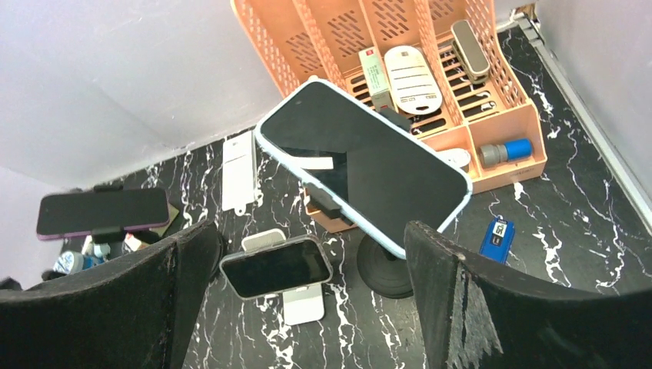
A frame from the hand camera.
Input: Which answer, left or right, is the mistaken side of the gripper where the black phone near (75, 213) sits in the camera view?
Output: Right.
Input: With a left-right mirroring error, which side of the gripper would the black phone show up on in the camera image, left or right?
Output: Right.
